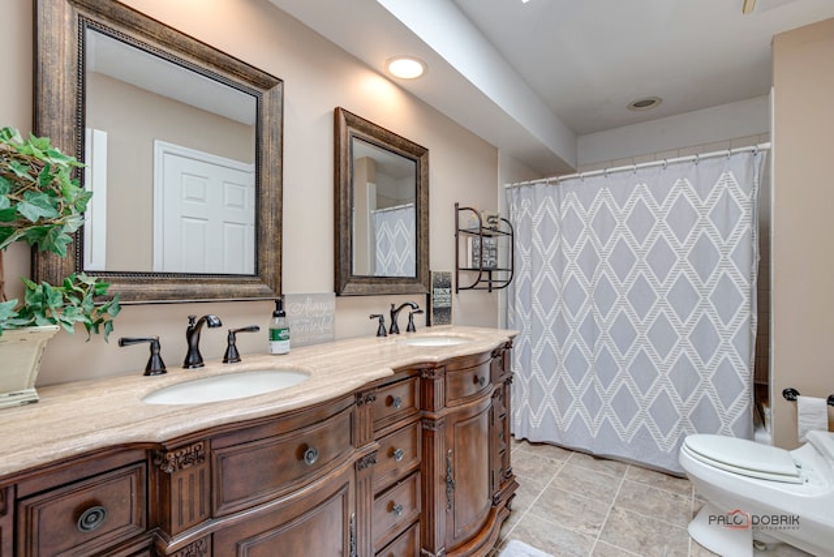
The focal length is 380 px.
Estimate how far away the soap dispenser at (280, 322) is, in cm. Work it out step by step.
Edges: (278, 298), (280, 354)
Real size ≈ 20.2 cm
Size in the image = √((280 − 278)² + (354 − 298)²) = 56 px
Depth = focal length × real size ÷ size in the image = 380 × 20.2 ÷ 56 = 137.1 cm
